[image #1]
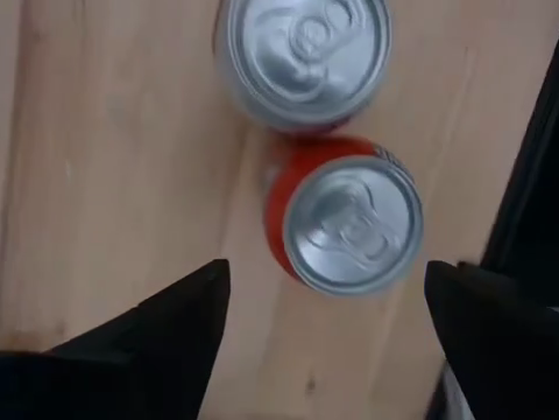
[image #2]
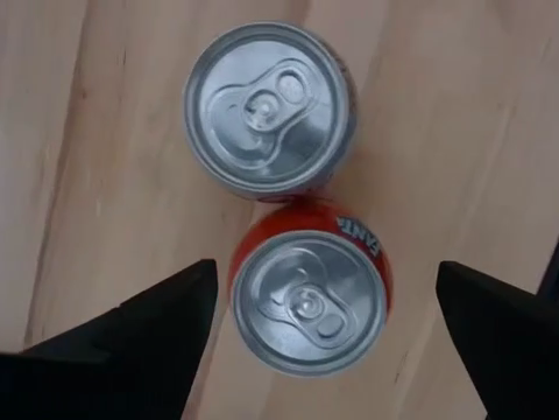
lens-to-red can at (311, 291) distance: 13.0 centimeters
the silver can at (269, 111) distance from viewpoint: 12.3 centimeters
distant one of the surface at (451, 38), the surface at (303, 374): the surface at (451, 38)
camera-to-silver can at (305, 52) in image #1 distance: 12.2 centimeters
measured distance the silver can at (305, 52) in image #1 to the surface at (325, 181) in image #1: 4.3 centimeters
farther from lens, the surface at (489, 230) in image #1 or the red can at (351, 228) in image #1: the surface at (489, 230) in image #1
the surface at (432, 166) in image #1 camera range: 26.3 centimeters
